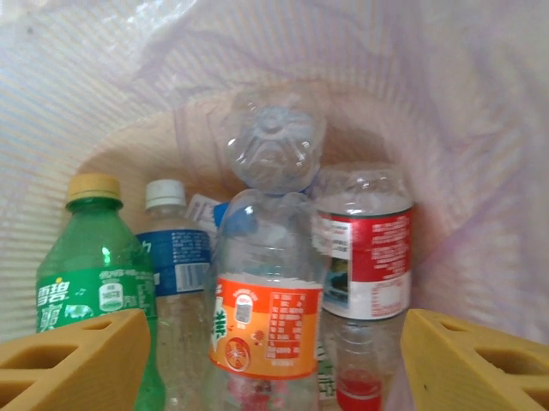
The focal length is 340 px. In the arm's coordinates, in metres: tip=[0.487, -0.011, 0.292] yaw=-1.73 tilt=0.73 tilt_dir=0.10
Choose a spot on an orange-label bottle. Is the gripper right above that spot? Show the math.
Orange-label bottle: at (265, 282)
Where the gripper would land: (308, 308)
Gap right in the image ≈ -0.019 m
Gap up in the image ≈ 0.011 m
Image right, in the arm's axes = (cos(yaw), sin(yaw)) = (cos(-1.73), sin(-1.73)) = (-0.159, -0.987)
Image up, in the arm's axes = (-sin(yaw), cos(yaw)) = (0.987, -0.159)
Move = gap right · image right + gap up · image up = -0.019 · (-0.159, -0.987) + 0.011 · (0.987, -0.159) = (0.014, 0.017) m
Target = tip + move = (0.487, -0.011) + (0.014, 0.017) = (0.501, 0.006) m
Length of the move = √(0.014² + 0.017²) = 0.022 m
Lined up (within 0.02 m)? 0.022 ≥ 0.02, so no
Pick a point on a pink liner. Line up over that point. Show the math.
Pink liner: at (446, 103)
Where the gripper would land: (308, 308)
Gap right in the image ≈ 0.056 m
Gap up in the image ≈ 0.073 m
Image right, in the arm's axes = (cos(yaw), sin(yaw)) = (cos(-1.73), sin(-1.73)) = (-0.159, -0.987)
Image up, in the arm's axes = (-sin(yaw), cos(yaw)) = (0.987, -0.159)
Move = gap right · image right + gap up · image up = 0.056 · (-0.159, -0.987) + 0.073 · (0.987, -0.159) = (0.063, -0.067) m
Target = tip + move = (0.487, -0.011) + (0.063, -0.067) = (0.550, -0.078) m
Length of the move = √(0.063² + (-0.067)²) = 0.092 m
Lined up before moving (within 0.02 m)? 0.092 ≥ 0.02, so no
